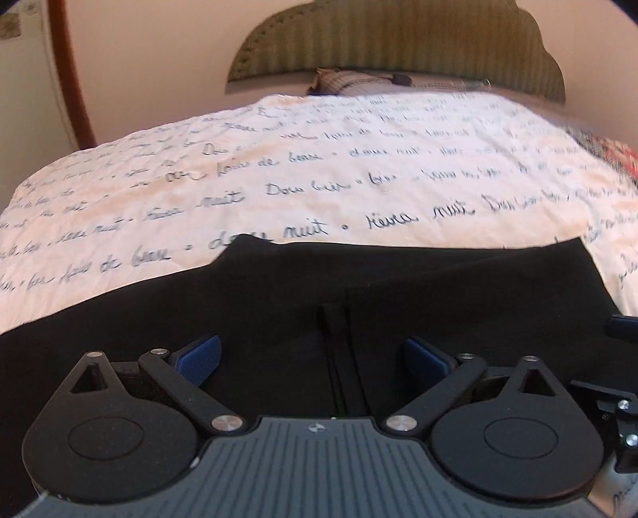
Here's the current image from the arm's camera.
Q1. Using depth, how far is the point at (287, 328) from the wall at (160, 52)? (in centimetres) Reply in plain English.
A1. approx 142.4 centimetres

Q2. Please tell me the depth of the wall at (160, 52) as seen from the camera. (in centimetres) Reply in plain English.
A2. Roughly 92.7 centimetres from the viewpoint.

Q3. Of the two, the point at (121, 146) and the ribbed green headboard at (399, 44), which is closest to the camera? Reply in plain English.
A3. The closer one is the point at (121, 146).

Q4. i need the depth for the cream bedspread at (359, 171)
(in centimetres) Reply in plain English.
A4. Its depth is about 30.8 centimetres.

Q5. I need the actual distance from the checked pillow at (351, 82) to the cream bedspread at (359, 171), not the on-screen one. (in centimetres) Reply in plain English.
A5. I get 87.4 centimetres.

